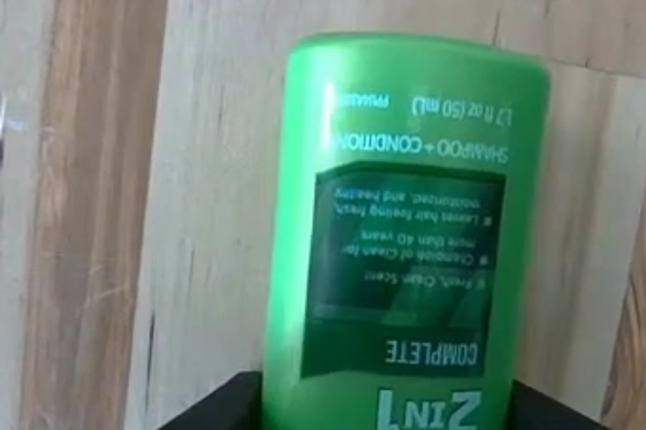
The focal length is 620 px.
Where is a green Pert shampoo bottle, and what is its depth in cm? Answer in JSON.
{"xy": [413, 125], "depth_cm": 7.4}
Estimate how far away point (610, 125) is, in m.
0.096
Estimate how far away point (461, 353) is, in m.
0.080
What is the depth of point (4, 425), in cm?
9.3
